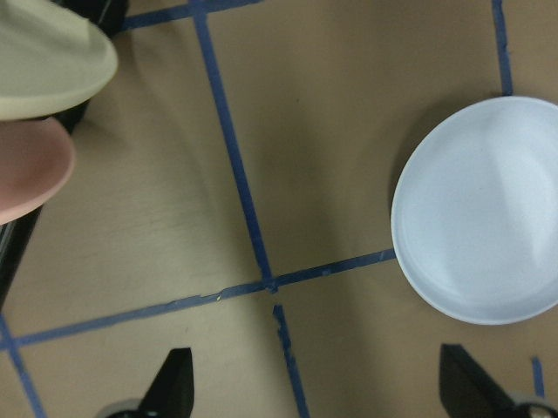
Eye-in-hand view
Depth reading at the surface at (310, 16)?
A: 1318 millimetres
B: 329 millimetres
C: 2636 millimetres
D: 659 millimetres
B
I want to know how far the surface at (128, 297) is from the camera.
A: 361 millimetres
B: 700 millimetres
A
What distance is the surface at (111, 306) from the camera at?
A: 361 millimetres
B: 172 millimetres
C: 761 millimetres
A
Distance of the surface at (296, 23) from the lens?
A: 172 millimetres
B: 329 millimetres
C: 1203 millimetres
D: 630 millimetres
B
Measure how far the surface at (111, 306) and the surface at (370, 185) are from each other.
A: 506 millimetres
B: 255 millimetres
C: 1005 millimetres
B
Quick one: depth of the surface at (544, 130)?
A: 352 millimetres
B: 633 millimetres
A
Please compute the straight-line distance between the surface at (544, 130) and the surface at (343, 261).
A: 102 millimetres
B: 24 millimetres
C: 210 millimetres
D: 50 millimetres
C
